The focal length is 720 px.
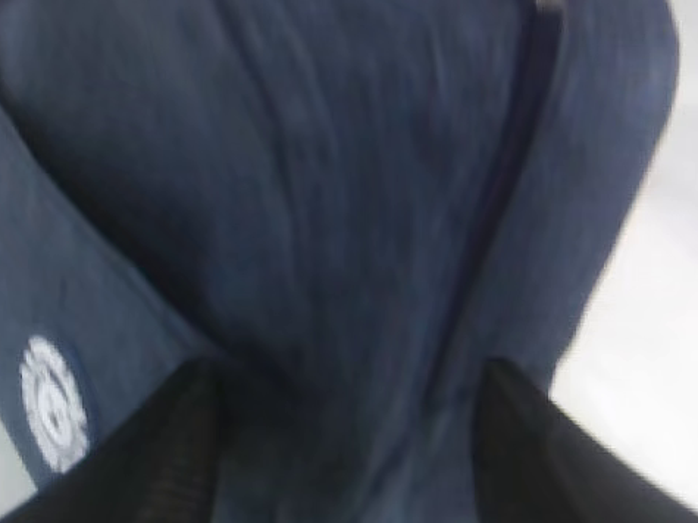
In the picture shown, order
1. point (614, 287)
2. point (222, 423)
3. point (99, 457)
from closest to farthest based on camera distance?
point (99, 457) → point (222, 423) → point (614, 287)

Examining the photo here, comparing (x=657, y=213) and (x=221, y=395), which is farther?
(x=657, y=213)

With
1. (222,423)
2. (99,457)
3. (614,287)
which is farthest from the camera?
(614,287)

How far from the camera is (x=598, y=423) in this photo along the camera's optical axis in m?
0.28

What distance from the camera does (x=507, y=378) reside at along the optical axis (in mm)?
109

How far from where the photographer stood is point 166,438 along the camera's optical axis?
92 mm

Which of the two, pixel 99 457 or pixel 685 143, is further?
pixel 685 143

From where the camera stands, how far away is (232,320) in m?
0.12

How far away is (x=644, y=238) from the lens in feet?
1.15

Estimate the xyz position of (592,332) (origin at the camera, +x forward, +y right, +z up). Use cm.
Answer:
(30.5, 10.1, -2.9)

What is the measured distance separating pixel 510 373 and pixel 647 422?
0.20 metres

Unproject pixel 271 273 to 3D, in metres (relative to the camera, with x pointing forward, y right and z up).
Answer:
(0.116, -0.013, -0.002)

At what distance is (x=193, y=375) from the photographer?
0.357 feet

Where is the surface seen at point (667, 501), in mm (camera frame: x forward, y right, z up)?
(81, 34, -26)

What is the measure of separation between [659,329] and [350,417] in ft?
0.77

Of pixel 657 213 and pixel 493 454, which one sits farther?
pixel 657 213

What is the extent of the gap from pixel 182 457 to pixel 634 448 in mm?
219

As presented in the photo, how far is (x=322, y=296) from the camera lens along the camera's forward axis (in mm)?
114

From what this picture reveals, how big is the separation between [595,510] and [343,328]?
0.158ft

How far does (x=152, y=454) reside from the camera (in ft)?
0.29

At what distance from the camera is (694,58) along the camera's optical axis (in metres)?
0.49

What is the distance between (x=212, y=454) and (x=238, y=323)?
2.2 cm
